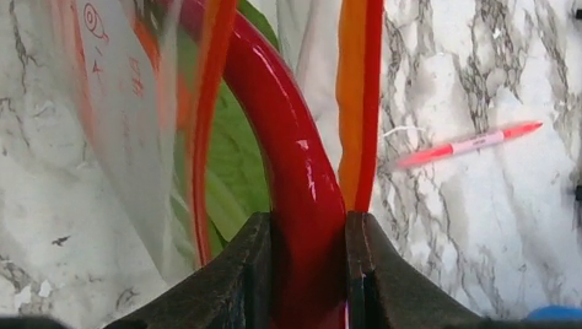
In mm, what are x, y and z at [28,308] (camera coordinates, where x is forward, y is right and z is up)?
(289, -135, -75)

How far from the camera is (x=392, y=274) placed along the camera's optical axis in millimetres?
95

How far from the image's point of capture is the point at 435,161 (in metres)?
0.374

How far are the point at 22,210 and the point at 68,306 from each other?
56 mm

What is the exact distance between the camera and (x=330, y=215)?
0.130 metres

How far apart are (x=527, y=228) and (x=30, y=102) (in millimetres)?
353

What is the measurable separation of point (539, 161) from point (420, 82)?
12.7cm

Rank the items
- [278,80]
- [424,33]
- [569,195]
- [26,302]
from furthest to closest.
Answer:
[569,195]
[424,33]
[26,302]
[278,80]

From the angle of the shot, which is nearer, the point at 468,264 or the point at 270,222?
the point at 270,222

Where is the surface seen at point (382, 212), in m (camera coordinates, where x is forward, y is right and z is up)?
(0.360, 0.063, -0.033)

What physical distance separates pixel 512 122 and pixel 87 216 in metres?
0.305

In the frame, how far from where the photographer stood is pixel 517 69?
0.400 meters

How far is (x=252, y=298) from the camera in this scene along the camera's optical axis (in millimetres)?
103

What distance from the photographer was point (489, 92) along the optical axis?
391 mm

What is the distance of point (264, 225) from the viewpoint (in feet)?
0.431

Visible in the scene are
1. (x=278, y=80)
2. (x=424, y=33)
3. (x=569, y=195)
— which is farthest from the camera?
(x=569, y=195)

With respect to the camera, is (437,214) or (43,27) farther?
(437,214)

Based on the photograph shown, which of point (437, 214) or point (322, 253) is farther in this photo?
point (437, 214)

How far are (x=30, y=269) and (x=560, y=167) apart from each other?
38.2 centimetres

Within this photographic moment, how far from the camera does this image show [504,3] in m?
0.395

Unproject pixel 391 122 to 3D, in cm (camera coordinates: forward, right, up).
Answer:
(36.1, 6.9, 2.9)

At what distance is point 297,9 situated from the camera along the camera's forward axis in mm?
337
